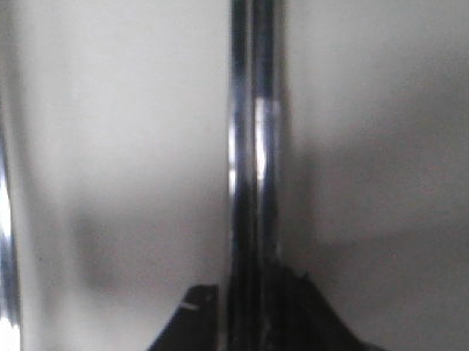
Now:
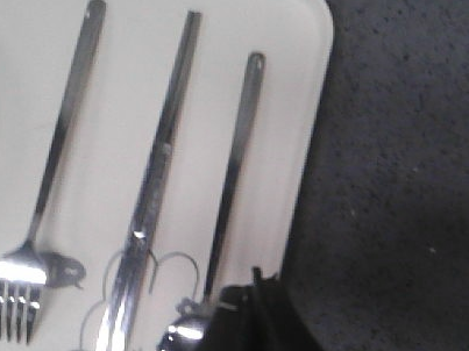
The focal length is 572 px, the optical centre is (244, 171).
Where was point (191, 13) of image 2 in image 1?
out of view
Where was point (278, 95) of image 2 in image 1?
out of view
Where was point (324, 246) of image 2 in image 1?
out of view
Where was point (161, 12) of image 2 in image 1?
out of view
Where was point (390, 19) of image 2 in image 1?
out of view
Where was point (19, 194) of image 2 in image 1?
out of view
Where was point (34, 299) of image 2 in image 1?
out of view
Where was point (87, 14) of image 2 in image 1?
out of view
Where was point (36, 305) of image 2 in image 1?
out of view
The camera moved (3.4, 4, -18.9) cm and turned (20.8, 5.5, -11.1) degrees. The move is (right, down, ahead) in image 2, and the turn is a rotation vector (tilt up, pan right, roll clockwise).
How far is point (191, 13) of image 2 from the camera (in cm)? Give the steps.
In image 1: out of view, so can't triangulate
Estimated depth ≈ 30.7 cm
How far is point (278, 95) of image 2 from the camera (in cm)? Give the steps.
In image 1: out of view, so can't triangulate
Estimated depth ≈ 30.5 cm
